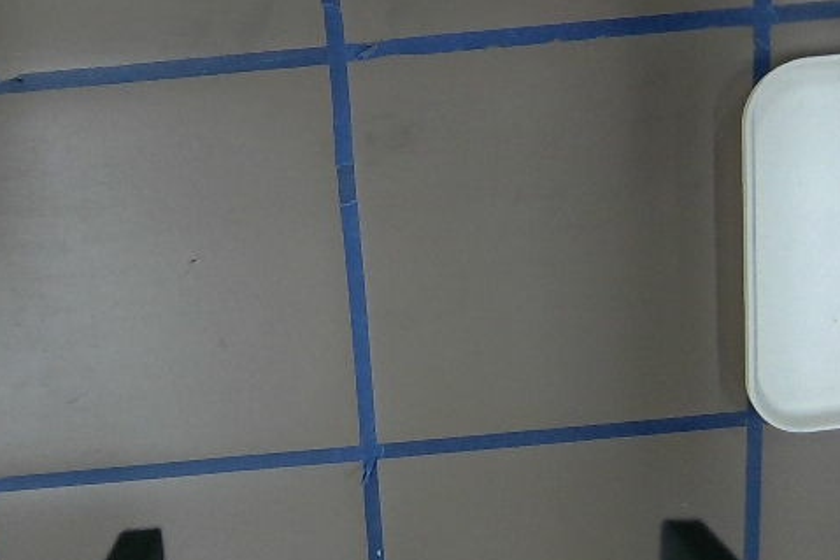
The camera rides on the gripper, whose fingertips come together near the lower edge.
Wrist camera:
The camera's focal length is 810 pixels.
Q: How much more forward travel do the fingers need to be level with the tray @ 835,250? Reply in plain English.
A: The remaining forward travel before the fingers are even with the tray @ 835,250 is 12.8 inches.
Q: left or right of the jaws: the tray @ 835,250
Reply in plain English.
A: The tray @ 835,250 is positioned to the gripper's right.
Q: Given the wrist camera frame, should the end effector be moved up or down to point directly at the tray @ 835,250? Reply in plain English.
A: In the gripper's camera frame, the direction toward the tray @ 835,250 is up.
